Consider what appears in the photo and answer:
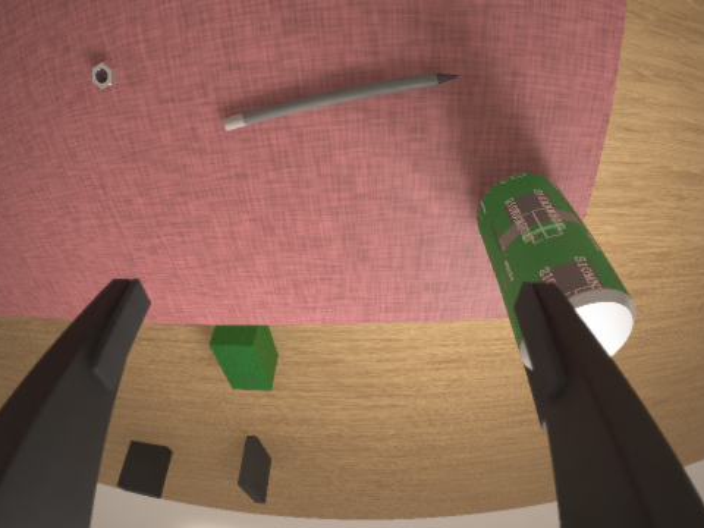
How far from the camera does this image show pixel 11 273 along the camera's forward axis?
0.334m

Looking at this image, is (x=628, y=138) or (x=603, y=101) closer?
(x=603, y=101)

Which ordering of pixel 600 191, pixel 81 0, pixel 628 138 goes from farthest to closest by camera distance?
pixel 600 191 > pixel 628 138 > pixel 81 0

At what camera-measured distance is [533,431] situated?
2278 mm

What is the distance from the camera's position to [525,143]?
0.765 ft

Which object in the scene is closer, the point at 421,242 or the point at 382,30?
the point at 382,30

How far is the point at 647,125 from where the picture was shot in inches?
38.68

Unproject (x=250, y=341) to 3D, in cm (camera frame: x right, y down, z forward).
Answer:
(-38.4, 28.8, 144.4)

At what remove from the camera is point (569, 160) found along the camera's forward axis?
0.238 metres

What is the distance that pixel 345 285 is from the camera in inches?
12.58

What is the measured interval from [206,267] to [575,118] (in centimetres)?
29.9

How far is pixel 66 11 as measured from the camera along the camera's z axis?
6.97 inches

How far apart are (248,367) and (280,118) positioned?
1.421 meters

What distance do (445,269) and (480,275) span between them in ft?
0.100

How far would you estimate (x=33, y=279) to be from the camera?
33.7cm

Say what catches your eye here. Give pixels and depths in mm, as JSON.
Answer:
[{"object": "nut", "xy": [99, 74], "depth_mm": 204}, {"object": "pen", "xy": [336, 97], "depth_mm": 215}, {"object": "can", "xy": [552, 251], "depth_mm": 183}]

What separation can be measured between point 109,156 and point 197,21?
0.400ft

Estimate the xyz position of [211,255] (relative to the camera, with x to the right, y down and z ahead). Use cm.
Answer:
(-11.2, -0.6, 30.6)
